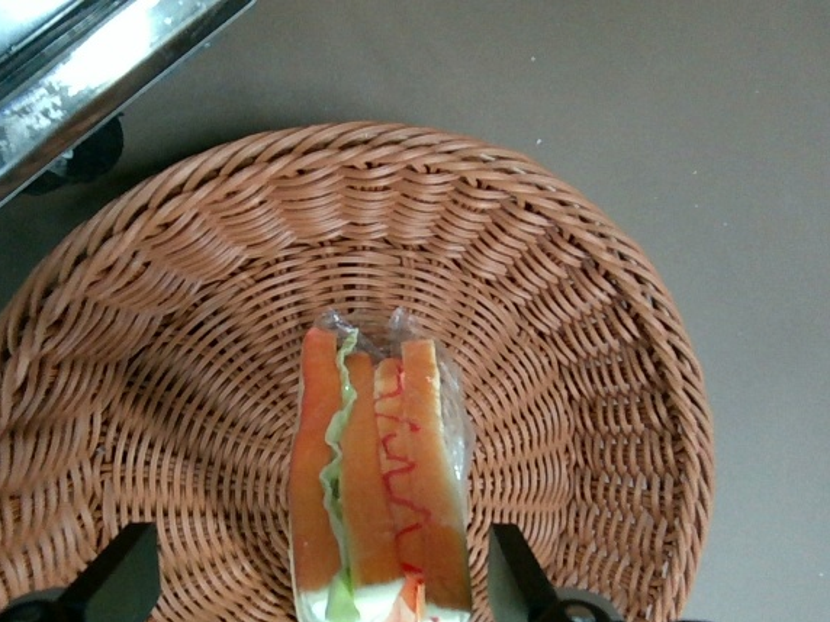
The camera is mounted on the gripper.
Considering only the image's vertical axis, the way the sandwich lies from the basket at pixel <119, 392> is down.
In the photo, the basket at pixel <119, 392> appears, relative to the sandwich, more to the left.
